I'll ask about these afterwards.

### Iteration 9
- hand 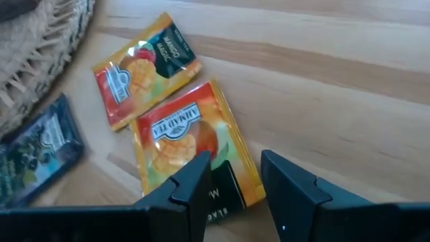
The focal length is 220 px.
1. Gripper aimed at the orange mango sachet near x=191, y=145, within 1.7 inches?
yes
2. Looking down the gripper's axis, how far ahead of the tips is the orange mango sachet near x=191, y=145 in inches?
0.5

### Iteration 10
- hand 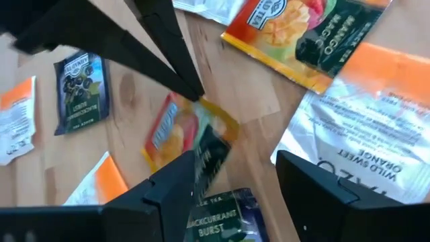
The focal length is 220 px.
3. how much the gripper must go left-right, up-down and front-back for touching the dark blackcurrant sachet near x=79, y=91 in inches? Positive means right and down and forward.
(-5.4, -0.5, 3.8)

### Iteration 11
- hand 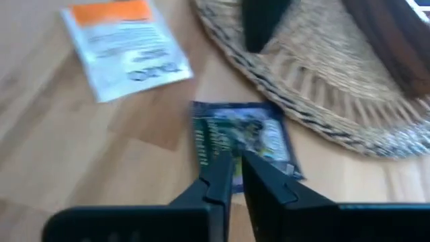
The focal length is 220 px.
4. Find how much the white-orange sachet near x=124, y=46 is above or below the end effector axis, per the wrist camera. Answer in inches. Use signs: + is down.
-2.1

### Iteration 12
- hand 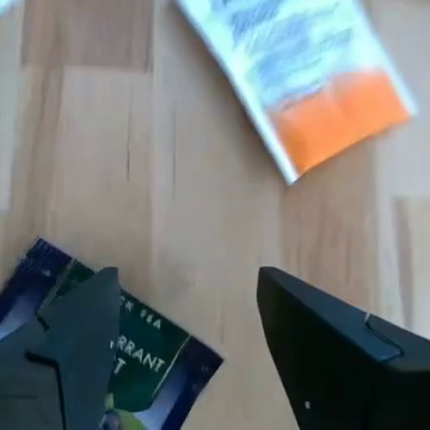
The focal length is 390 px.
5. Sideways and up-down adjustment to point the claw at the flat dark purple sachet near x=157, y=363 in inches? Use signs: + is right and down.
(-0.4, 1.0)

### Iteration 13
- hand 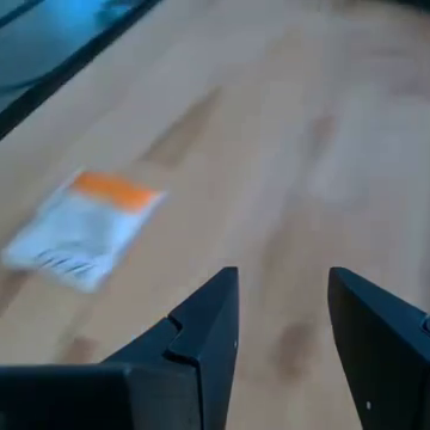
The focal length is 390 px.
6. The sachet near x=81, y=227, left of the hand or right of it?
left
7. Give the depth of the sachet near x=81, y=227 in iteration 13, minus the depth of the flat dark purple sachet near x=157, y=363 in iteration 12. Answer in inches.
5.0
